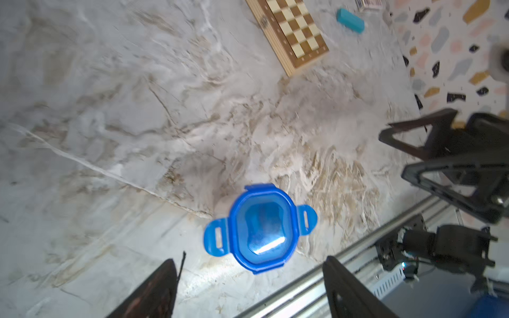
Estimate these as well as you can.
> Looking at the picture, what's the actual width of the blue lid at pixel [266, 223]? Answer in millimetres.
It's about 84 mm across.
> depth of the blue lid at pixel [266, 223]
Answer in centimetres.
About 19.5 cm.
